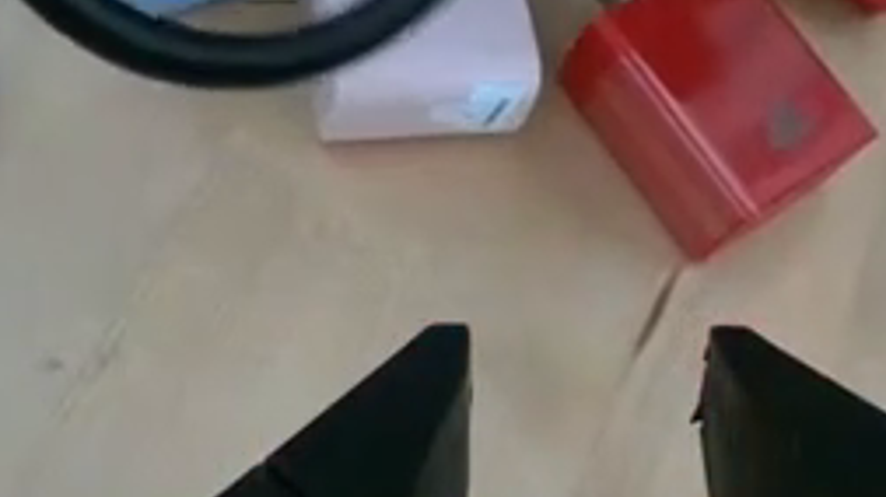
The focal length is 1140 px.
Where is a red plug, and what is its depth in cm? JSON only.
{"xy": [719, 110], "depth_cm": 24.1}
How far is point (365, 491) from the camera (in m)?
0.071
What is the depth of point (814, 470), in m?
0.077
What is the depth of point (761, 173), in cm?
23.8
